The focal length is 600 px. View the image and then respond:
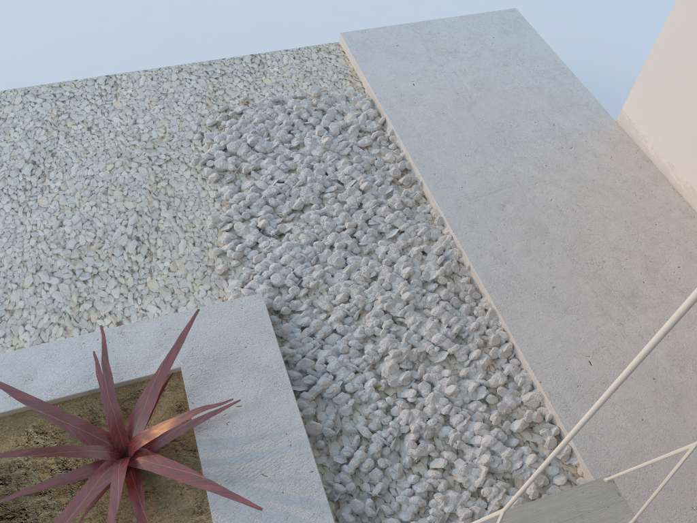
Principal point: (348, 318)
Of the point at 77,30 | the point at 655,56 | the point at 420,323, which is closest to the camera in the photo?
the point at 420,323

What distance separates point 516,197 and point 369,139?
2.40 ft

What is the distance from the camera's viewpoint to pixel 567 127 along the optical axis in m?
2.90

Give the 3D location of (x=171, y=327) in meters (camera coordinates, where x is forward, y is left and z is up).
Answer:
(2.08, 0.61, -0.03)

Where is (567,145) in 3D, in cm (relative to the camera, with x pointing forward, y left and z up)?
(282, -103, 81)

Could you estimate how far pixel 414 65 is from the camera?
10.2 ft

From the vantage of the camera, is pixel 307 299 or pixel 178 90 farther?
pixel 178 90

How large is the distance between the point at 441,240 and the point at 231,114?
1.21 metres

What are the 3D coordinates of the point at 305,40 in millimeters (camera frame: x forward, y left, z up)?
(4412, 317, 2039)

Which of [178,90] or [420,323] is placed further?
[178,90]

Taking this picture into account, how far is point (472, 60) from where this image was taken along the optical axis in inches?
125

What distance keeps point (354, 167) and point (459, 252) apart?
637mm

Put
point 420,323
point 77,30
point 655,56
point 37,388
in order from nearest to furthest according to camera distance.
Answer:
point 37,388
point 420,323
point 655,56
point 77,30

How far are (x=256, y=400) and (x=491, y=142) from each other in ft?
5.55

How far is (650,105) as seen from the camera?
8.90 ft

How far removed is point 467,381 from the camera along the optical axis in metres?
2.12

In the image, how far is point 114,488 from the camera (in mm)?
1617

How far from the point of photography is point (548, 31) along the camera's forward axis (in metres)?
4.65

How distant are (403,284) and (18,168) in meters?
1.77

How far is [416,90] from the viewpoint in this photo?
2998 mm

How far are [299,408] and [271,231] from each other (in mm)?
808

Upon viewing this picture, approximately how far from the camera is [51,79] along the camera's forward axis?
13.1ft
